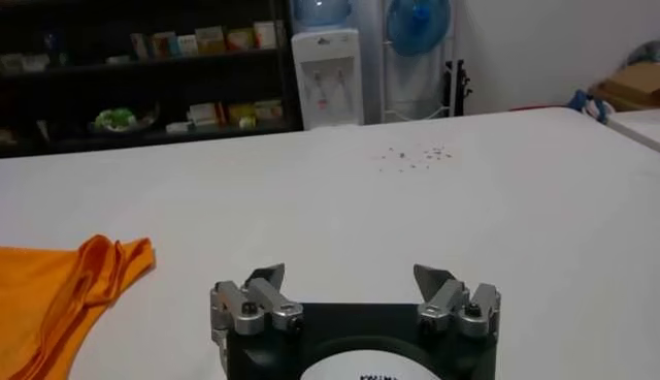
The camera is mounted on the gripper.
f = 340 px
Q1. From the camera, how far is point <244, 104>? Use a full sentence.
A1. From the lens, point <244, 104> is about 1.93 m away.

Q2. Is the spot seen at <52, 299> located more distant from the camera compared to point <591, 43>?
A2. no

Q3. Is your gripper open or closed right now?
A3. Open

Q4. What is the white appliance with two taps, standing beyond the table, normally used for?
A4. Dispensing drinking water

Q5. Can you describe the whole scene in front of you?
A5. I'm facing a large white table with an orange cloth on the left and a scatter of small dark bits toward the far side. Behind the table are dark shelves holding small boxes and other items, a white water dispenser, and a rack with a large blue water bottle. My gripper's jaws are visible at the bottom of the view.

